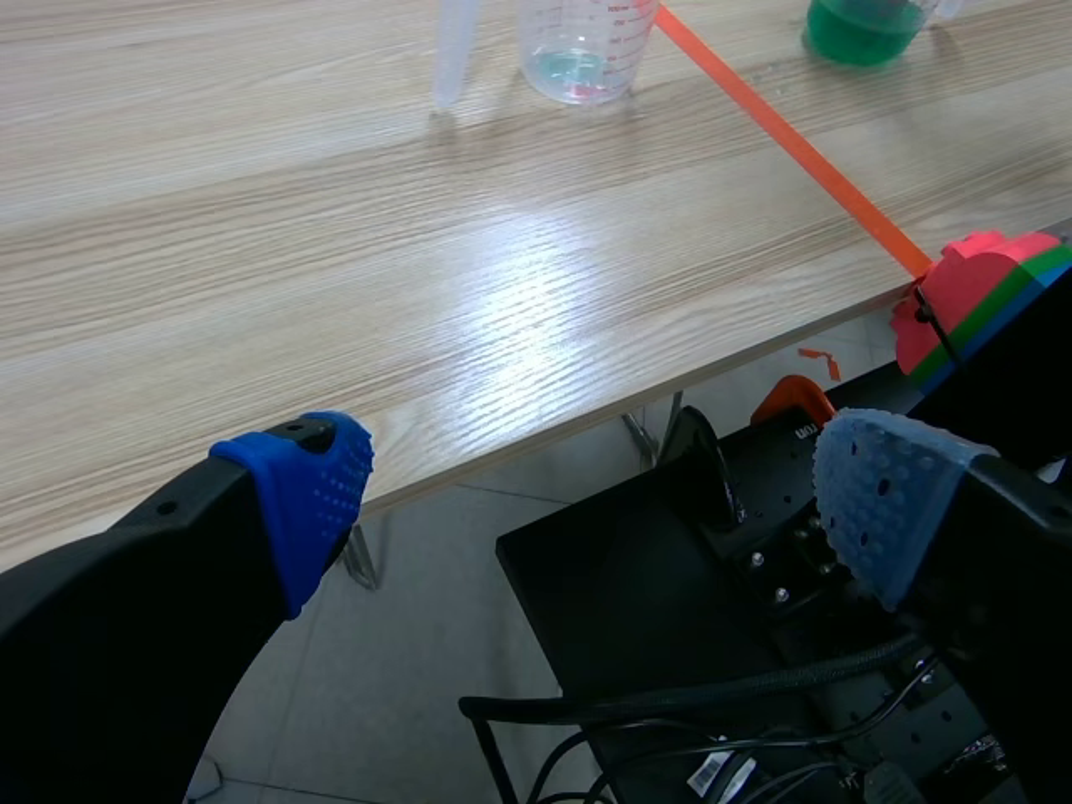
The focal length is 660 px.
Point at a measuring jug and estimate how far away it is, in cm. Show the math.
Position in the image: (582, 46)
Endpoints: (521, 51), (642, 51)
Size in pixels = 642 − 521 = 121 px
Real size ≈ 7.2 cm
Distance from the camera = focal length × real size / size in pixels = 660 × 7.2 / 121 = 39.3 cm
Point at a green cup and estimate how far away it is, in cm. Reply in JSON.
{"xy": [850, 32], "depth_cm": 44.6}
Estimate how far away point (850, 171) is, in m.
0.400
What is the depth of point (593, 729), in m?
0.433
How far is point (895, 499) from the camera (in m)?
0.097
